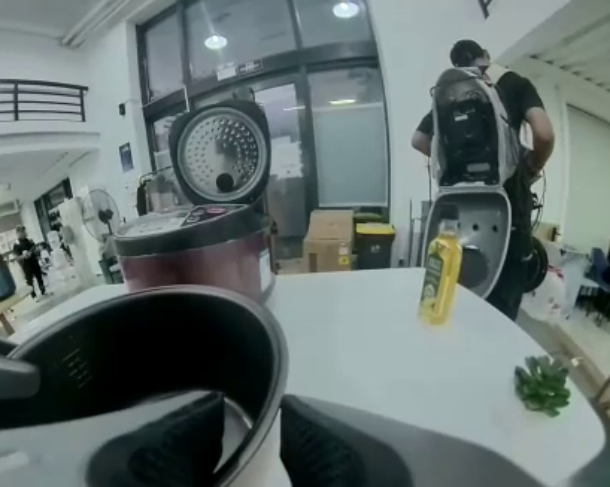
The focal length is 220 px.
The camera sees point <126, 236> at a depth of 22.6 centimetres.
A straight line from the yellow bottle seen at <440, 276> to the rice cooker seen at <197, 249> would be 36.7 centimetres long.
Measured from the camera, the rice cooker seen at <197, 249> is 23.8 centimetres away.
The distance separating point <328, 173> and point <348, 139> is roughly 47.8 centimetres.
